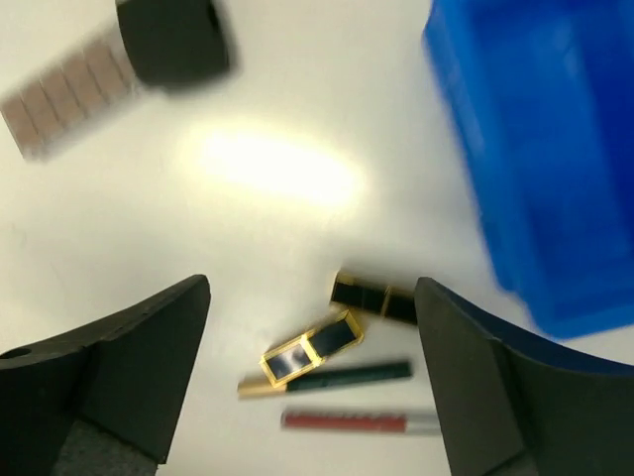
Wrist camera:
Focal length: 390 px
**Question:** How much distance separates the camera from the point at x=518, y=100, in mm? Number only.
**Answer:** 253

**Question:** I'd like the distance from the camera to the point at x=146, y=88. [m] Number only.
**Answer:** 0.288

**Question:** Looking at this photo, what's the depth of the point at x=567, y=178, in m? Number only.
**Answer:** 0.253

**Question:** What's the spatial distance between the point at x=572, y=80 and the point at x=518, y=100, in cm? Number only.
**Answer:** 3.4

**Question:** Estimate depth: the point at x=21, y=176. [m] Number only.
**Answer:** 0.319

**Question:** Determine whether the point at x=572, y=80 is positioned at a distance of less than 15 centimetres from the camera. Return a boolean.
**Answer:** False

